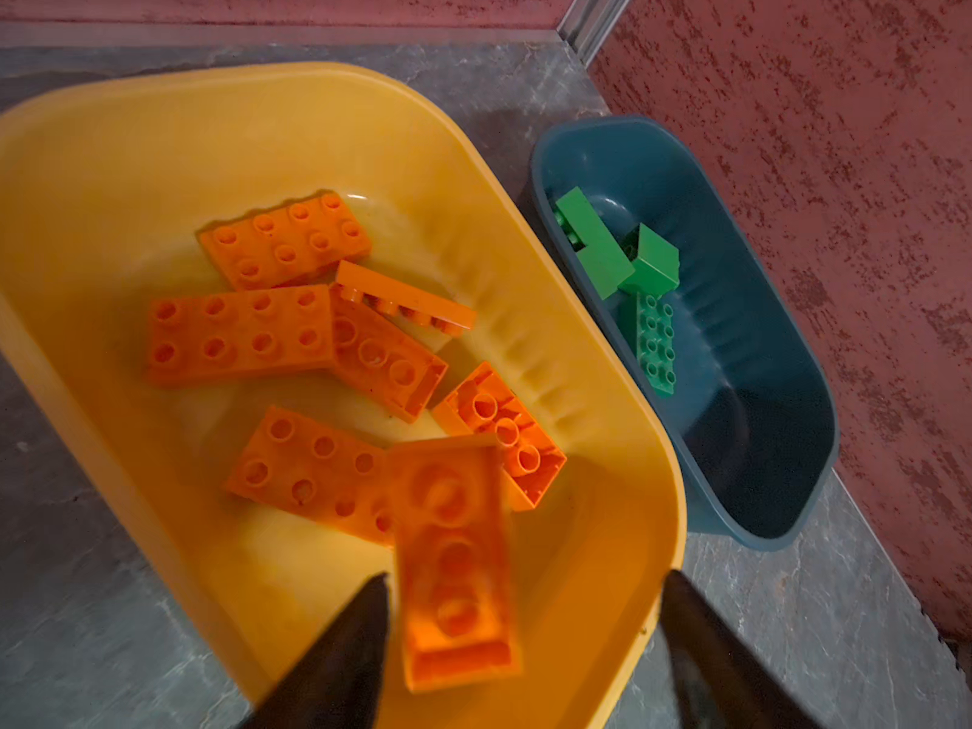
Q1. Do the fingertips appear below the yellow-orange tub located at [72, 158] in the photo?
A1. yes

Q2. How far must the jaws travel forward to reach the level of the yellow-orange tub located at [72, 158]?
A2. approximately 3.0 inches

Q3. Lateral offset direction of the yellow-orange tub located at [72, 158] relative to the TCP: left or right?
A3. left

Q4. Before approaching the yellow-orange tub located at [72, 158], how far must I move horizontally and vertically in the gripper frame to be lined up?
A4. left 5.3 inches, up 3.3 inches

